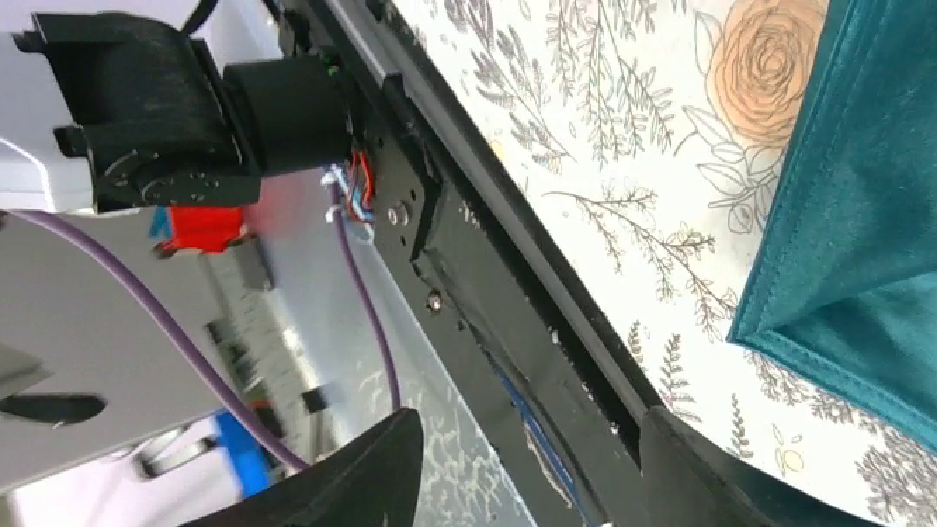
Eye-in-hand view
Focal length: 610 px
How far is the teal cloth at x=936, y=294 beyond where the jaws currently end, along the gripper axis, in millimetres? Reply in plain English.

15 mm ahead.

Figure out whether the teal cloth lies left or right of the hand. Reply in plain English.

My answer: right.

